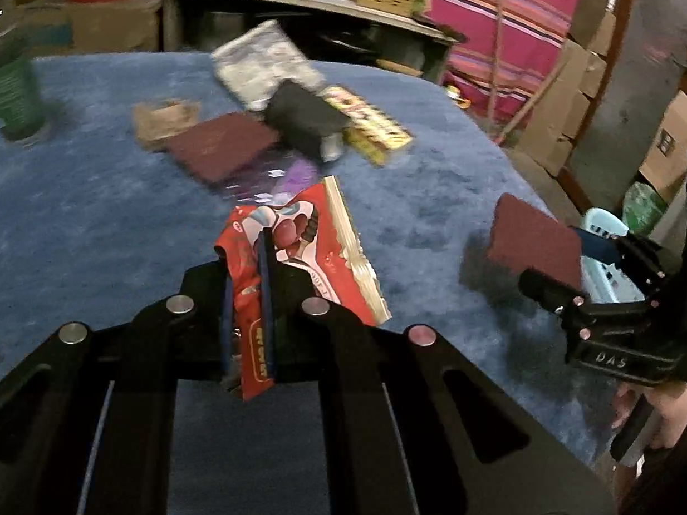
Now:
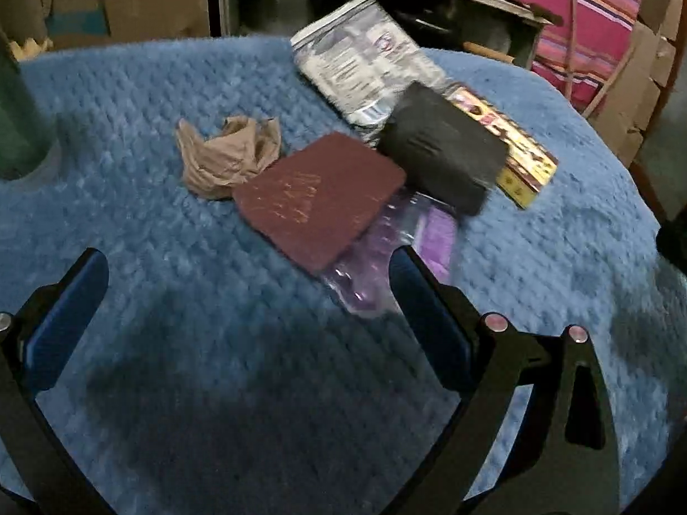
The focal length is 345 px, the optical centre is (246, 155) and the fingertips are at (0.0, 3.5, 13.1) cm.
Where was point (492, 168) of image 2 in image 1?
[332, 129]
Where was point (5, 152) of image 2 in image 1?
[18, 118]
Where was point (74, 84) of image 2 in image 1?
[59, 81]
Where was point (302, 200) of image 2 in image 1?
[209, 144]
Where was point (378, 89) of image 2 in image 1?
[271, 87]
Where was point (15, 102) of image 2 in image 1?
[31, 85]
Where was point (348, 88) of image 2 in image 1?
[250, 87]
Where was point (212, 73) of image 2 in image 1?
[158, 76]
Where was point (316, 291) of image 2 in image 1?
[215, 198]
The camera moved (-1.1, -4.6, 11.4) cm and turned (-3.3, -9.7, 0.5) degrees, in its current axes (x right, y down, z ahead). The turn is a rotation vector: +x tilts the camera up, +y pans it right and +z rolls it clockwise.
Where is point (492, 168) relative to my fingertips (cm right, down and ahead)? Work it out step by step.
Match in image 1: (332, 129)
Lens distortion: too large to triangulate
Depth ≈ 14.5 cm
Right of the camera ≈ 12.7 cm
Down from the camera ≈ 0.7 cm
Offset = (right, down, depth) - fingertips = (12.7, 0.7, 14.5) - (0.0, 3.5, 13.1) = (12.7, -2.8, 1.4) cm
Is that point where the fingertips would close? no
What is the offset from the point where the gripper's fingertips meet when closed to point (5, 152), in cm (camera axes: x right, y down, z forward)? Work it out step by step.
Match in image 1: (18, 118)
Lens distortion: too large to triangulate
Depth ≈ 17.3 cm
Right of the camera ≈ -14.7 cm
Down from the camera ≈ -0.2 cm
Offset = (right, down, depth) - fingertips = (-14.7, -0.2, 17.3) - (0.0, 3.5, 13.1) = (-14.7, -3.7, 4.2) cm
Is that point where the fingertips would close? no
